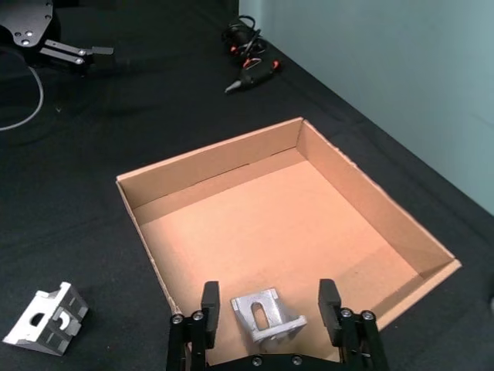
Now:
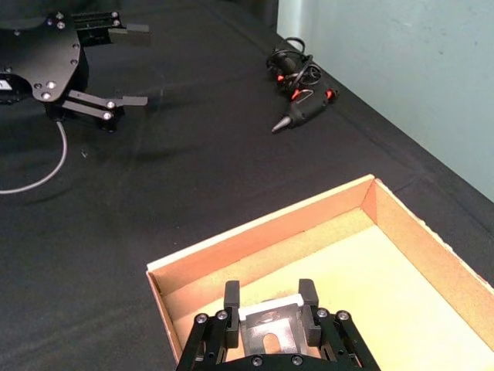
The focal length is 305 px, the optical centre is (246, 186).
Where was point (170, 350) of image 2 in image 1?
[137, 245]
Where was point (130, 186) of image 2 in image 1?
[102, 134]
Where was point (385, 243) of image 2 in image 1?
[314, 172]
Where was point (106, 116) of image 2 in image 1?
[78, 61]
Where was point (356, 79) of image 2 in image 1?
[312, 63]
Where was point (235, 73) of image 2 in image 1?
[196, 48]
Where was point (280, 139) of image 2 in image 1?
[233, 100]
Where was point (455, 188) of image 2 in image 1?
[374, 135]
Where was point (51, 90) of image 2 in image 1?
[29, 38]
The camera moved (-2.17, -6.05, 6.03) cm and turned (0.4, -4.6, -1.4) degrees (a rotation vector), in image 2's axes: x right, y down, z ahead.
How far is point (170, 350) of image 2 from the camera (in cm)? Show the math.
In image 1: (137, 245)
Lens distortion: small
Corrected for the turn = (137, 245) rotated by (-0.4, 4.6, 1.4) degrees = (162, 243)
Shift in y = 243 - 350 = -107 px
Pixels from centre = 243 - 186 = 57 px
Depth = (focal length * move down - pixels from centre * move ahead) / shift = (305 * (-6.05) - 57 * 6.03) / (-107) = (-1845.25 - 343.71) / (-107) = -2188.96 / (-107) = 20.5 cm
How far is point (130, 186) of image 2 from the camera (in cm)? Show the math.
In image 1: (102, 134)
Lens distortion: small
Corrected for the turn = (102, 134) rotated by (-0.4, 4.6, 1.4) degrees = (132, 135)
Shift in y = 135 - 186 = -51 px
Pixels from centre = 135 - 186 = -51 px
Depth = (focal length * move down - pixels from centre * move ahead) / shift = (305 * (-6.05) - (-51) * 6.03) / (-51) = (-1845.25 - (-307.53)) / (-51) = -1537.72 / (-51) = 30.2 cm
